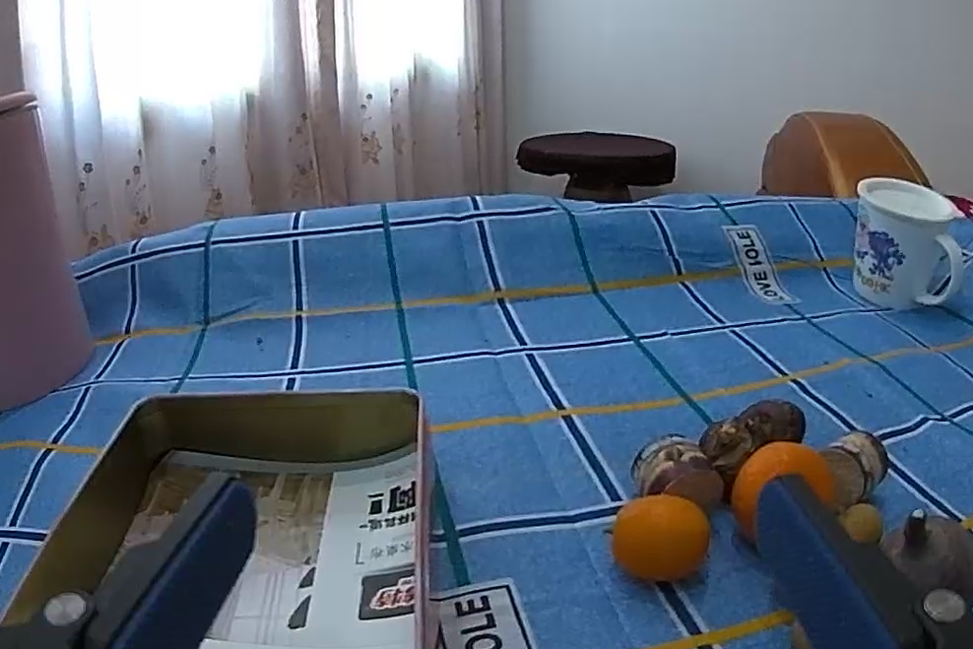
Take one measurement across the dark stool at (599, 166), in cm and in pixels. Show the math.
True size ≈ 58.8 cm
Edges: (516, 162), (676, 171)
Size in the image = √((676 - 516)² + (171 - 162)²) = 160 px
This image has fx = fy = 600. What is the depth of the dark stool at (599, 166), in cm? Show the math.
Depth = focal length · true size / size in the image = 600 · 58.8 / 160 = 220.5 cm
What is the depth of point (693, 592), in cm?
21.3
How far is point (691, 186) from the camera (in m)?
2.498
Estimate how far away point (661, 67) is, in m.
2.372
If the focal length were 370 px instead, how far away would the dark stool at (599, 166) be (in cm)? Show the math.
Depth = focal length · true size / size in the image = 370 · 58.8 / 160 = 136.0 cm
